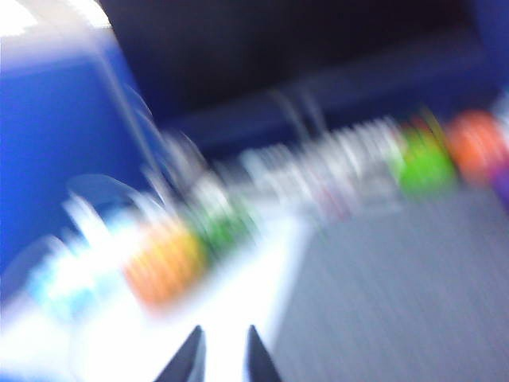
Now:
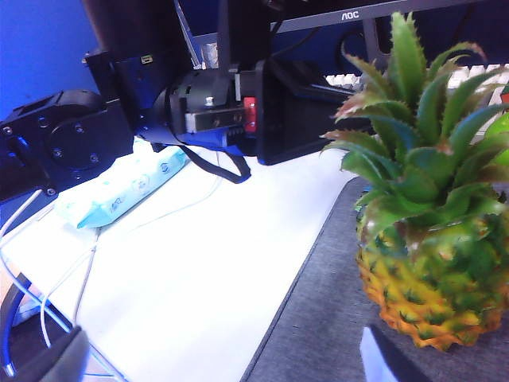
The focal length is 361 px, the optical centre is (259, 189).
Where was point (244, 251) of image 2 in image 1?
[230, 283]
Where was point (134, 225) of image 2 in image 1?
[116, 294]
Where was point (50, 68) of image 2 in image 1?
[28, 174]
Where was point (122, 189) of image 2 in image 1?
[102, 264]
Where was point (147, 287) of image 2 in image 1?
[143, 331]
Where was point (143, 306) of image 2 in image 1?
[142, 344]
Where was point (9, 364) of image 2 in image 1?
out of view
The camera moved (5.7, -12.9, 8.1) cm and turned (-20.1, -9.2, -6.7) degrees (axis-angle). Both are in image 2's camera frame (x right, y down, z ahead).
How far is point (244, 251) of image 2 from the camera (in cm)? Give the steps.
In image 1: (230, 283)
Lens distortion: small
Corrected for the turn = (230, 283) rotated by (20.1, 9.2, 6.7) degrees = (285, 154)
Disparity in y = 154 − 251 = -97 px
Pixels from centre = 154 − 189 = -35 px
Depth = (focal length × move down − pixels from centre × move ahead) ÷ disparity = (361 × (-12.9) − (-35) × 8.1) ÷ (-97) = (-4656.9 − (-283.5)) ÷ (-97) = -4373.4 ÷ (-97) = 45.1 cm
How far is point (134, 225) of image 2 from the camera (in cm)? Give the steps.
In image 1: (116, 294)
Lens distortion: small
Corrected for the turn = (116, 294) rotated by (20.1, 9.2, 6.7) degrees = (180, 150)
Disparity in y = 150 − 225 = -75 px
Pixels from centre = 150 − 189 = -39 px
Depth = (focal length × move down − pixels from centre × move ahead) ÷ disparity = (361 × (-12.9) − (-39) × 8.1) ÷ (-75) = (-4656.9 − (-315.9)) ÷ (-75) = -4341 ÷ (-75) = 57.9 cm
